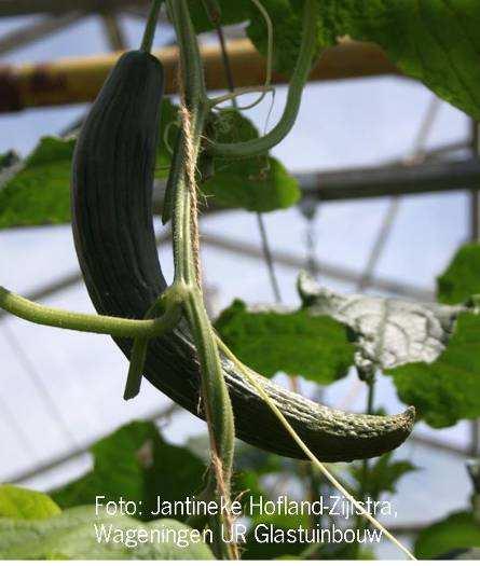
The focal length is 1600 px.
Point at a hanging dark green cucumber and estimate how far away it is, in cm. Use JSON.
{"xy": [144, 280], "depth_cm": 95.2}
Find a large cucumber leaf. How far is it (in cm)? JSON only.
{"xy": [287, 342], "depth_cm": 134.7}
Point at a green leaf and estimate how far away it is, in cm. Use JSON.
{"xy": [136, 470], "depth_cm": 150.1}
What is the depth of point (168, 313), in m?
0.90
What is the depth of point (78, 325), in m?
0.91
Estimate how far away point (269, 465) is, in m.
1.91
